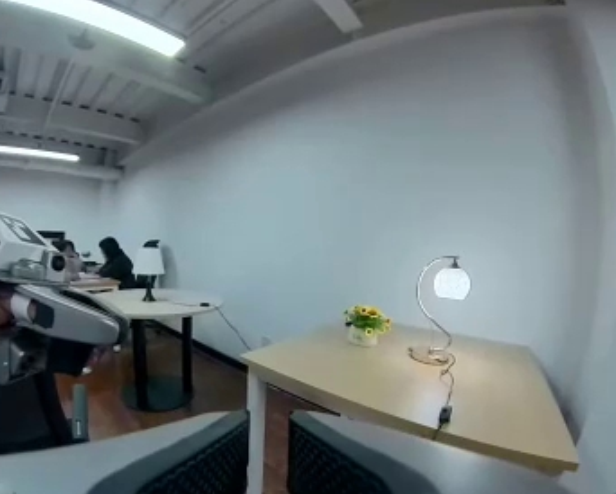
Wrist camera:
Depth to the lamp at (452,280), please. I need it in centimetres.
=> 91.4
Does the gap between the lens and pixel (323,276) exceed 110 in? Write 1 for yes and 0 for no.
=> 0
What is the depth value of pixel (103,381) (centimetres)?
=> 163.8
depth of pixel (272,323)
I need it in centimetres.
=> 208.7
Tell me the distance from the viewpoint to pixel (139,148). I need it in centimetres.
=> 356.9
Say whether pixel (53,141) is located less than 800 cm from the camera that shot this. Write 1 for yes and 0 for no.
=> 1
